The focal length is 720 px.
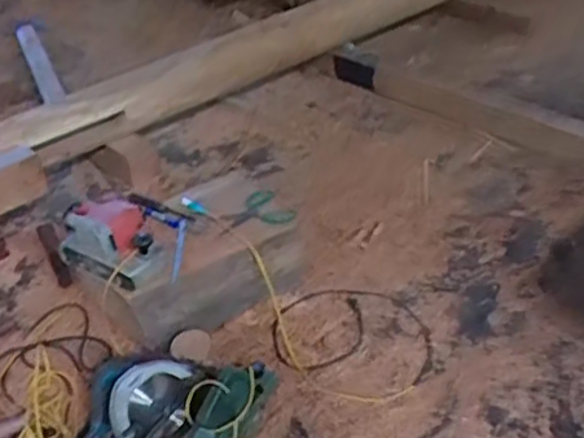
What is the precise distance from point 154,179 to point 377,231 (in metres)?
0.78

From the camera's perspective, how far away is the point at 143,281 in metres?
1.78

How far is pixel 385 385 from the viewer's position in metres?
1.77

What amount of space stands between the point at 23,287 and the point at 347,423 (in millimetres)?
1115

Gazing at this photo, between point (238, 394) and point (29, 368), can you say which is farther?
point (29, 368)

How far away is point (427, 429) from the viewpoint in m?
1.65

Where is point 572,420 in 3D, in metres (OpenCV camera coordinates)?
(0.653, 0.468, 1.695)

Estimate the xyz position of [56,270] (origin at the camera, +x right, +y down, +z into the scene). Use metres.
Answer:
(-0.727, 0.158, 2.222)

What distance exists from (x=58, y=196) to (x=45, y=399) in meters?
1.05

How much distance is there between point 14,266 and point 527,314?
1558mm

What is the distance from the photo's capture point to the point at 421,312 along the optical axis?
6.522 feet

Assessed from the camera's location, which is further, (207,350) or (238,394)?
(207,350)

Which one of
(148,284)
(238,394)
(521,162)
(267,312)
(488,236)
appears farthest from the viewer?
(521,162)

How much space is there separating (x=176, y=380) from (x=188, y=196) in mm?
640

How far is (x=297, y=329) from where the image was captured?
6.276 ft

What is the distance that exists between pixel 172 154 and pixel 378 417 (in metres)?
1.49

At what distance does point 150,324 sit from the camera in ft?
6.13

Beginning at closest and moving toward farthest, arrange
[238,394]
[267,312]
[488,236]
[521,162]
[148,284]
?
1. [238,394]
2. [148,284]
3. [267,312]
4. [488,236]
5. [521,162]

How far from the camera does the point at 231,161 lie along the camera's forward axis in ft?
9.02

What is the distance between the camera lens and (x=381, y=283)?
2147 millimetres

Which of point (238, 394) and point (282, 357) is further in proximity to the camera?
point (282, 357)

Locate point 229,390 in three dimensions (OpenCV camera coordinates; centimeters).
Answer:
(-14.0, 38.6, 162.7)

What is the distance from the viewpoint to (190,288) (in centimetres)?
182.7
